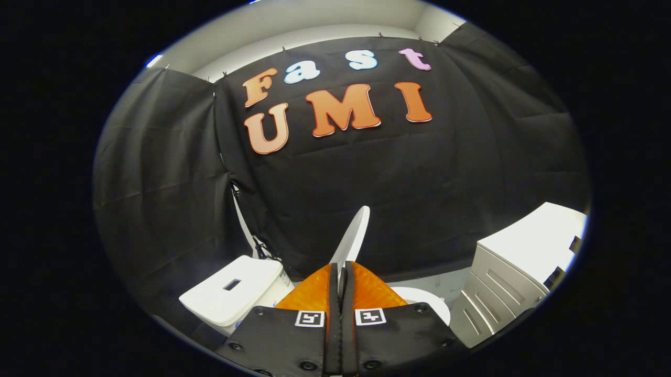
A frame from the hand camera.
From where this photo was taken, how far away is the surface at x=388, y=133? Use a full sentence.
The distance from the camera to the surface at x=388, y=133 is 91.4cm.
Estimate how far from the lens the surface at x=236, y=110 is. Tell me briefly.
From the lens, the surface at x=236, y=110 is about 102.1cm away.
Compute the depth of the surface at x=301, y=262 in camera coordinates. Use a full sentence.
The camera's distance to the surface at x=301, y=262 comes out to 130.0cm.
